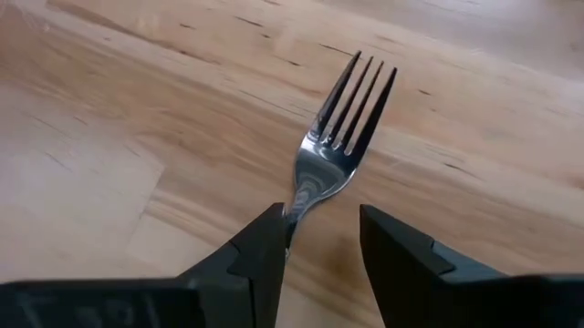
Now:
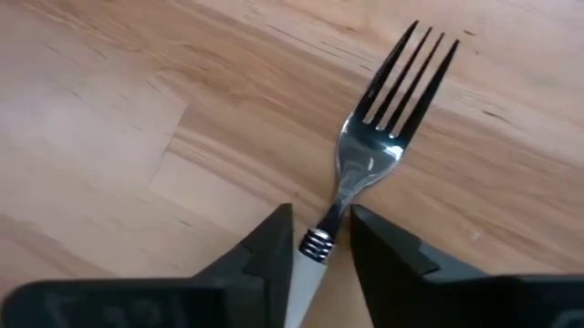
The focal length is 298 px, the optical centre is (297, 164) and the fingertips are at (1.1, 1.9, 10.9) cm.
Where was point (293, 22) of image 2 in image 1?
[264, 87]
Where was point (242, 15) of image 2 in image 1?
[217, 83]
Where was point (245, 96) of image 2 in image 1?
[221, 157]
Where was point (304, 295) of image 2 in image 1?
out of view
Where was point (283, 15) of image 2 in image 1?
[255, 82]
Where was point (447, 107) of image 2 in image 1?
[412, 161]
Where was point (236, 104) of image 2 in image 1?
[212, 165]
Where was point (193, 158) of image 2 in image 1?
[170, 219]
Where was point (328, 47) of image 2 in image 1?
[297, 109]
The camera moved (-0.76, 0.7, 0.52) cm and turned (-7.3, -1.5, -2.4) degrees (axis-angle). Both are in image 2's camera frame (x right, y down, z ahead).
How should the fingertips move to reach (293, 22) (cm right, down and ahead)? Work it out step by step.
Same point in image 1: (264, 87)
Lens distortion: small
Without the rotation = (264, 87) rotated by (7.3, 1.5, 2.4) degrees = (275, 44)
Parallax in y = 44 - 22 = 22 px
Pixels from centre = 44 - 164 = -120 px
Depth = (focal length * move down - pixels from centre * move ahead) / parallax = (298 * 0.7 - (-120) * 0.52) / 22 = (208.6 - (-62.4)) / 22 = 271 / 22 = 12.3 cm
Right of the camera = (x - centre x) * depth / focal length = (293 - 297) * 12.3 / 298 = -0.2 cm
Down from the camera = (y - centre y) * depth / focal length = (22 - 164) * 12.3 / 298 = -5.9 cm
Offset = (right, down, depth) - fingertips = (-0.2, -5.9, 12.3) - (1.1, 1.9, 10.9) = (-1.3, -7.8, 1.4) cm
Between the fingers? no
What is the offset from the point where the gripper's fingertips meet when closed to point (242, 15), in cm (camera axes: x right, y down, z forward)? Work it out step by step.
Same point in image 1: (217, 83)
Lens distortion: small
Without the rotation = (217, 83) rotated by (7.3, 1.5, 2.4) degrees = (226, 38)
Parallax in y = 38 - 15 = 23 px
Pixels from centre = 38 - 164 = -126 px
Depth = (focal length * move down - pixels from centre * move ahead) / parallax = (298 * 0.7 - (-126) * 0.52) / 23 = (208.6 - (-65.52)) / 23 = 274.12 / 23 = 11.9 cm
Right of the camera = (x - centre x) * depth / focal length = (242 - 297) * 11.9 / 298 = -2.2 cm
Down from the camera = (y - centre y) * depth / focal length = (15 - 164) * 11.9 / 298 = -6.0 cm
Offset = (right, down, depth) - fingertips = (-2.2, -6.0, 11.9) - (1.1, 1.9, 10.9) = (-3.3, -7.9, 1.0) cm
Between the fingers? no
